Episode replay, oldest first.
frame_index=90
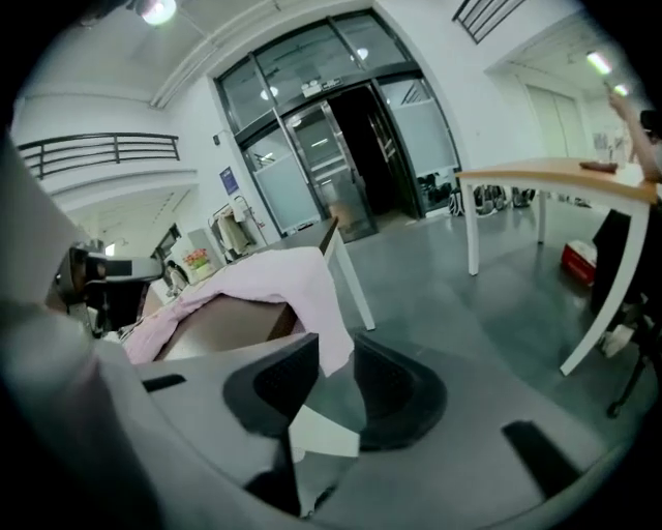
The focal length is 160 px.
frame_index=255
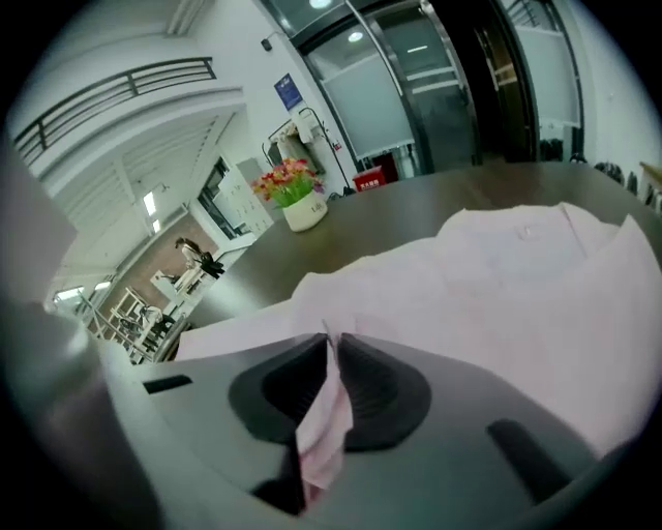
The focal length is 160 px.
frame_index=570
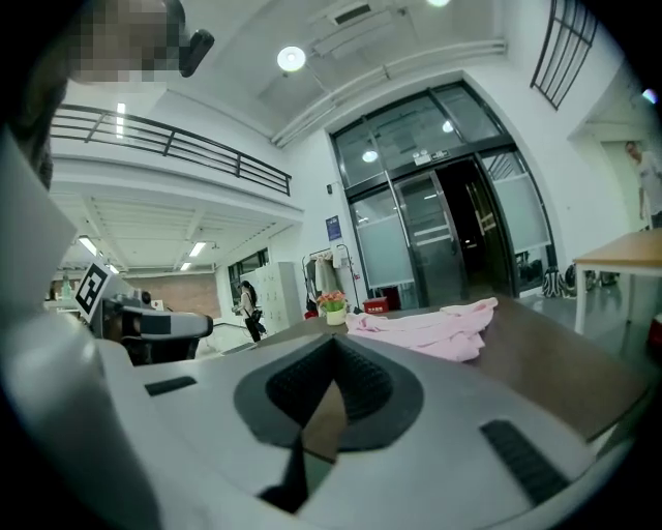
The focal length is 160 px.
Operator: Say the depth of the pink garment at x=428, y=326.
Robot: approximately 50 cm
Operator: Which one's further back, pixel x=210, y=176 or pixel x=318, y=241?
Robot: pixel x=318, y=241
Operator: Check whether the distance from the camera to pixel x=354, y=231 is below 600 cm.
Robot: yes
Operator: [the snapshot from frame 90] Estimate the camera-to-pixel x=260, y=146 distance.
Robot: approximately 232 cm
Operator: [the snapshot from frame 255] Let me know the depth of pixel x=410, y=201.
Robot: approximately 29 cm
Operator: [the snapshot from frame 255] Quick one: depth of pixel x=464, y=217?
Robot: approximately 17 cm
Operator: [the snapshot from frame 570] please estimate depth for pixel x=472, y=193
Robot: approximately 227 cm
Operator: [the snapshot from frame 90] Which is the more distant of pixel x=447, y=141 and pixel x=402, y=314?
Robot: pixel x=447, y=141
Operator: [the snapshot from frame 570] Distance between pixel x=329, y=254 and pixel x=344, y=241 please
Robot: approximately 40 cm
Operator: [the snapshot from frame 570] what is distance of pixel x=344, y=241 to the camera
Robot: approximately 285 cm
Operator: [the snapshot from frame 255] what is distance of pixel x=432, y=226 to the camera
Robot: approximately 21 cm
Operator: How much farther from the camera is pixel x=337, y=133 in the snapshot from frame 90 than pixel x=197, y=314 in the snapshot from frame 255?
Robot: 170 cm
